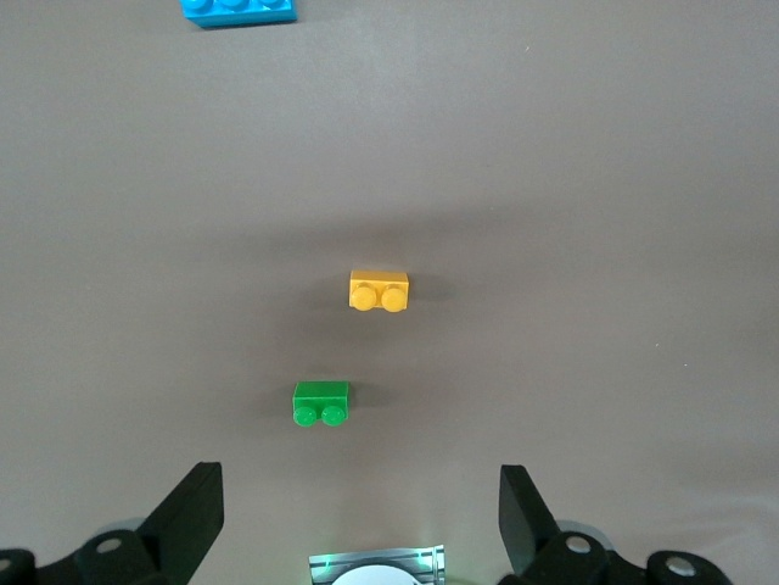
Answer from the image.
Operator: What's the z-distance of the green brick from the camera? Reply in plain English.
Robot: The picture puts the green brick at a depth of 21.5 in.
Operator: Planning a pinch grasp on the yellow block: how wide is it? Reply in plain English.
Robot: Edge to edge, the yellow block spans 1.6 in.
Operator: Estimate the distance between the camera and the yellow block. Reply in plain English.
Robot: By my estimate, the yellow block is 19.3 in from the camera.
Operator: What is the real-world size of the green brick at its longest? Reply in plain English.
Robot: The span of the green brick along its longest direction is 2.5 in.
